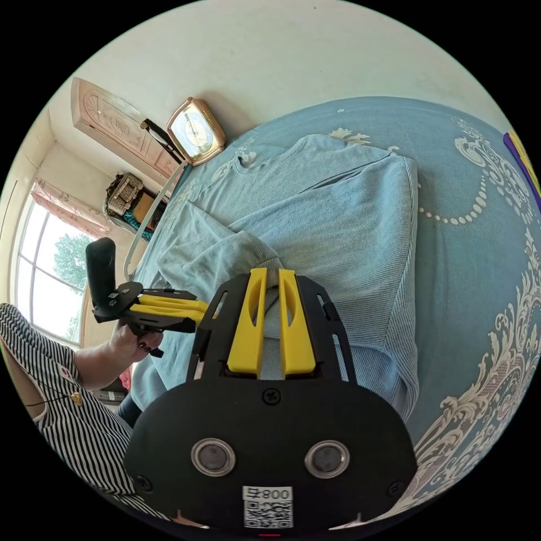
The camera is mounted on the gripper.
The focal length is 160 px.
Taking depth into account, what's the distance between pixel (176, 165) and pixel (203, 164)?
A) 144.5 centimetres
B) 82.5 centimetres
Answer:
B)
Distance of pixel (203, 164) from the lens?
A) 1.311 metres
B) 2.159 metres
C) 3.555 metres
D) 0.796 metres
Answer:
D)
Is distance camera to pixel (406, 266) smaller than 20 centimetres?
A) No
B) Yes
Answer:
B)
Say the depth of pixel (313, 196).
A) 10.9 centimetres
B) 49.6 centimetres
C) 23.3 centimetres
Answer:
C)
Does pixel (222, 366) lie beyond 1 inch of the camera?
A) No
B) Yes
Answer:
B)
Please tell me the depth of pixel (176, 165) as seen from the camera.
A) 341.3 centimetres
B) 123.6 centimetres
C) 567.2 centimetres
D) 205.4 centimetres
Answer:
B)
